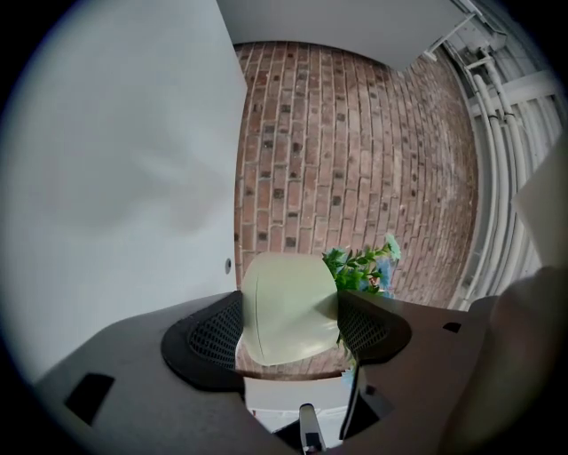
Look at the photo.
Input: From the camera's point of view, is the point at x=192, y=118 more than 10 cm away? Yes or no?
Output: Yes
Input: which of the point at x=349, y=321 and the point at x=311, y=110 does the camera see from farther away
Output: point at x=311, y=110
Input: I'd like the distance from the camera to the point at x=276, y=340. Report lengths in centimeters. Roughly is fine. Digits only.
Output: 7
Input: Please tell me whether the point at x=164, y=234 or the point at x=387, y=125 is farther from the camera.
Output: point at x=387, y=125
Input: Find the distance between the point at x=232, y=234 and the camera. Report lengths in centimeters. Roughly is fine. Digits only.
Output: 51
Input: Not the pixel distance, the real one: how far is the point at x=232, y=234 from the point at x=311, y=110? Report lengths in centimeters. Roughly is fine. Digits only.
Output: 60
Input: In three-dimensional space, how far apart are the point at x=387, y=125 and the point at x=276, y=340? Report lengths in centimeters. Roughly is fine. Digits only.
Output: 81
